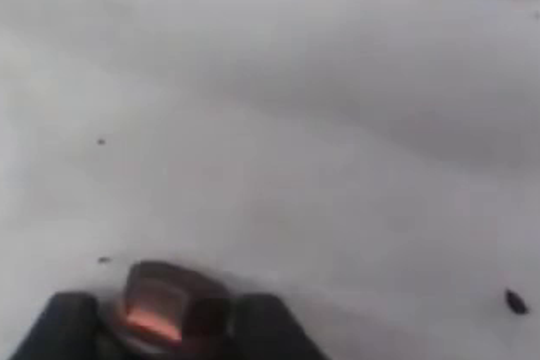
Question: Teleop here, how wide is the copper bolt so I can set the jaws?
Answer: 1.5 cm.

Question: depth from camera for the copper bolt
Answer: 11.3 cm.

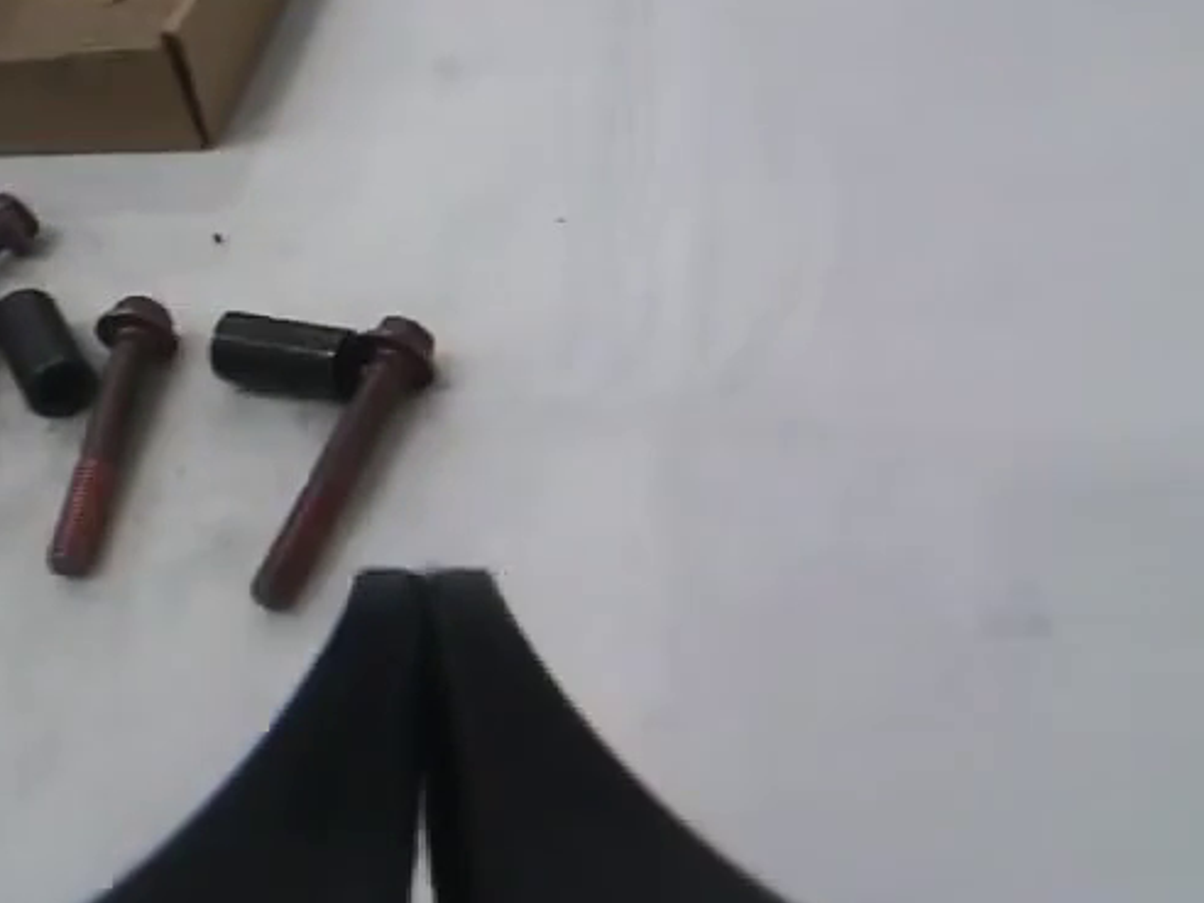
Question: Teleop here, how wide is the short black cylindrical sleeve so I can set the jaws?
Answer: 1.7 cm.

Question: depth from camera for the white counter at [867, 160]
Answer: 31.7 cm.

